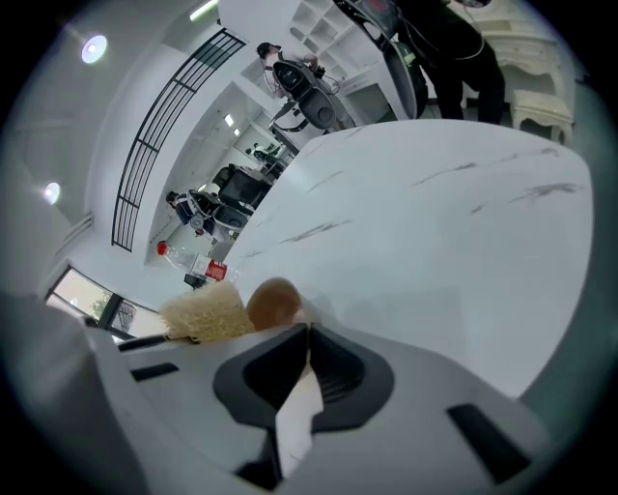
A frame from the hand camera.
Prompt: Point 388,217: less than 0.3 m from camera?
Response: yes

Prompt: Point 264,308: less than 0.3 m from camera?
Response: yes

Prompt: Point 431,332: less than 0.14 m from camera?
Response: yes

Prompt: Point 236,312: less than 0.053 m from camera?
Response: no

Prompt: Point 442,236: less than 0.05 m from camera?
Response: no

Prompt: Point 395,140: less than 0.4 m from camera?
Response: yes

